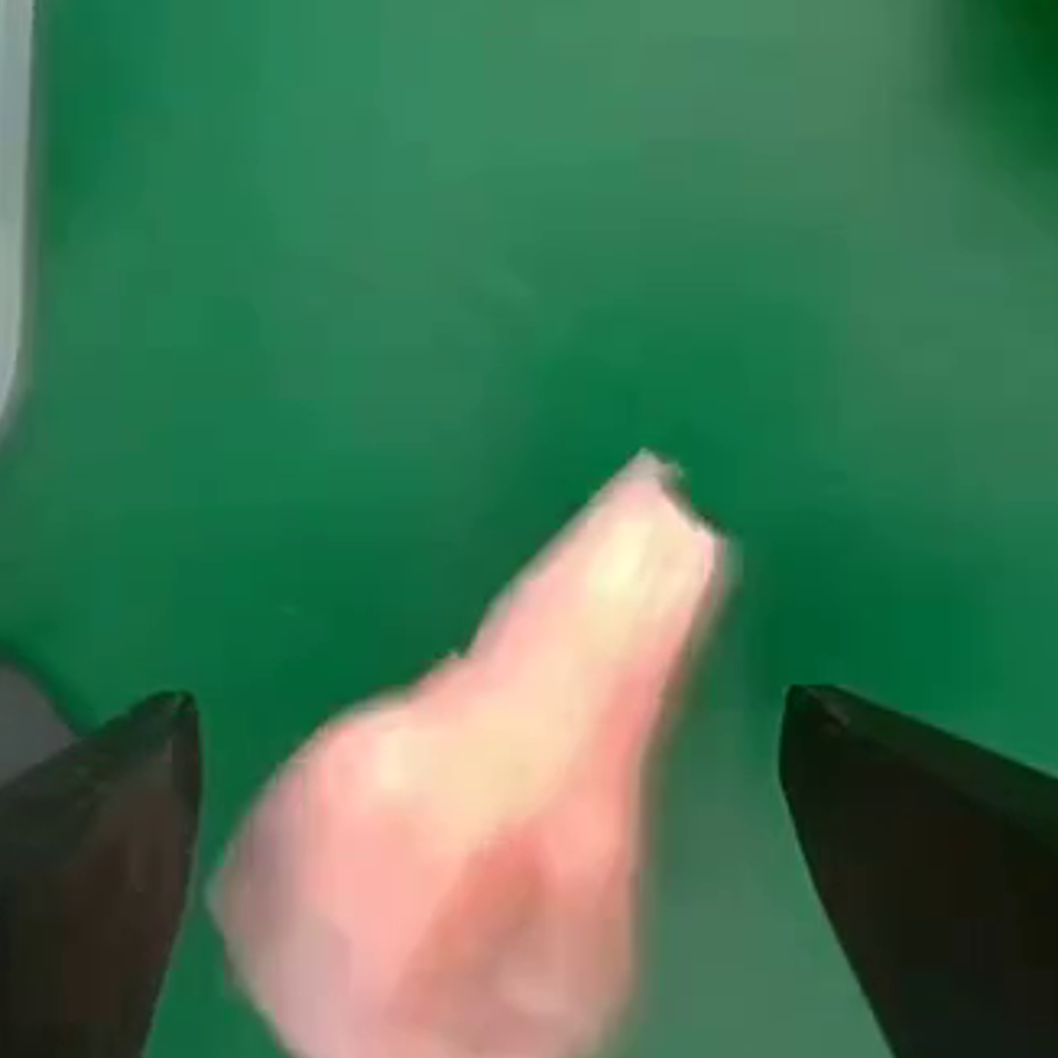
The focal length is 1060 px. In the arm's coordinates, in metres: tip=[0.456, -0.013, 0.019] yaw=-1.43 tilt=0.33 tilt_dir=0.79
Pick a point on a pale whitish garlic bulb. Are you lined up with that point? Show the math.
Pale whitish garlic bulb: pixel (462, 829)
Where the gripper would land: (478, 747)
Error right in the image ≈ 0.000 m
Error up in the image ≈ -0.003 m
Image right, in the arm's axes = (cos(yaw), sin(yaw)) = (cos(-1.43), sin(-1.43)) = (0.140, -0.990)
Image up, in the arm's axes = (-sin(yaw), cos(yaw)) = (0.990, 0.140)
Move = error right × image right + error up × image up = 0.000 × (0.140, -0.990) + (-0.003) × (0.990, 0.140) = (-0.003, 0.000) m
Target = tip + move = (0.456, -0.013) + (-0.003, 0.000) = (0.453, -0.013) m
Length of the move = √((-0.003)² + 0.000²) = 0.003 m
Lined up (within 0.02 m)? 0.003 < 0.02, so yes
